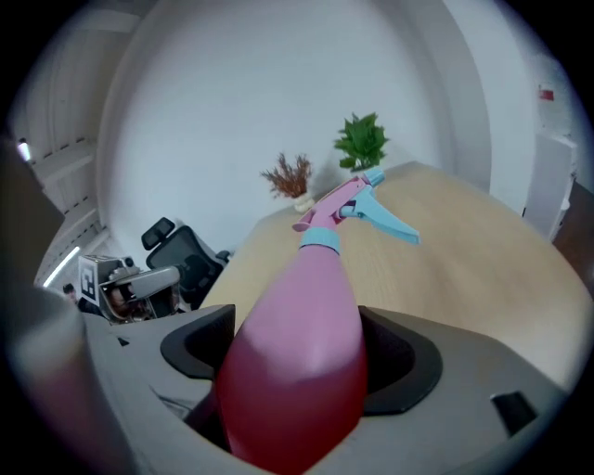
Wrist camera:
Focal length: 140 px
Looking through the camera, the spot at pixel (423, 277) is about 24 cm away.
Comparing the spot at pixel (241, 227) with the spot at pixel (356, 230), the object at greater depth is the spot at pixel (241, 227).
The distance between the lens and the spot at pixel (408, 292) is 24 cm.
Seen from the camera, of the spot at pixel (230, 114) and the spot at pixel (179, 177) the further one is the spot at pixel (179, 177).
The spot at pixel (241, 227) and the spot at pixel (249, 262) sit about 68 cm from each other.
